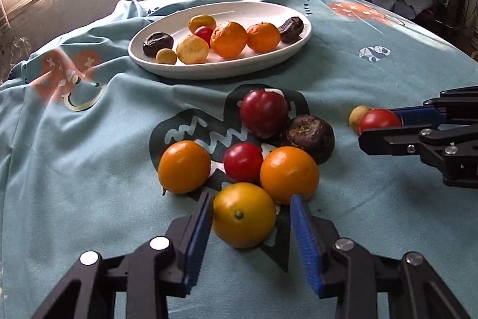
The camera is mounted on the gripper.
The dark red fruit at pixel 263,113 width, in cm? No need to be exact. about 4 cm
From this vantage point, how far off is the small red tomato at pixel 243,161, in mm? about 161 mm
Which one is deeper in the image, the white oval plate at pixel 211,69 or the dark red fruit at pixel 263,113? the white oval plate
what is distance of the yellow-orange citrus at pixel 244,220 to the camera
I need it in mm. about 116 mm
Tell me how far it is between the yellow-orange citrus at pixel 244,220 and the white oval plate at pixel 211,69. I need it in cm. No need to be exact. about 15 cm
